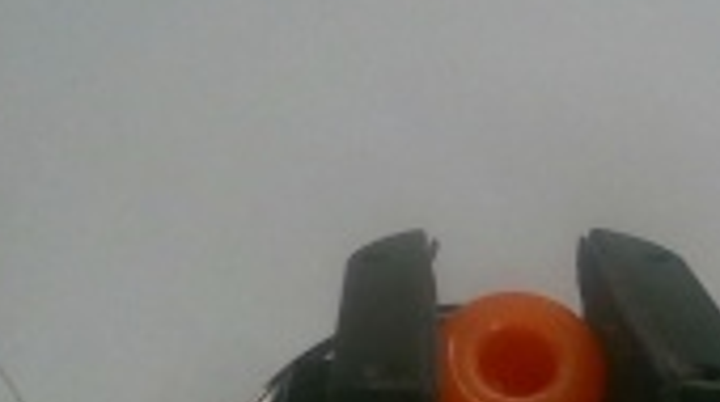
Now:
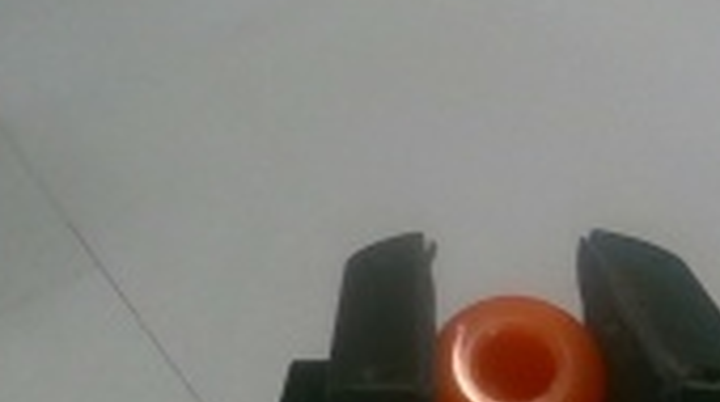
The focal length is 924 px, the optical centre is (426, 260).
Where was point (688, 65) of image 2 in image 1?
out of view
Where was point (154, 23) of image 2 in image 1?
out of view
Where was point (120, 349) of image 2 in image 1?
out of view
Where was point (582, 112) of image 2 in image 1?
out of view
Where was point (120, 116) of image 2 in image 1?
out of view
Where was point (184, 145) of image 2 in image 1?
out of view
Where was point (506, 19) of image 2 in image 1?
out of view
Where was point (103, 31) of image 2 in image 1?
out of view
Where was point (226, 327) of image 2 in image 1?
[9, 203]
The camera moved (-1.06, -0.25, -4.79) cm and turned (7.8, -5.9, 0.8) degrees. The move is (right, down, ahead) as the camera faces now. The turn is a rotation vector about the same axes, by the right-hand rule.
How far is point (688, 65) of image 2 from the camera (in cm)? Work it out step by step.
Match in image 1: out of view, so can't triangulate
Depth by eye: about 28.5 cm
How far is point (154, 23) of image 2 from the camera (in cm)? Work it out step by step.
Match in image 1: out of view, so can't triangulate
Depth by eye: about 34.5 cm
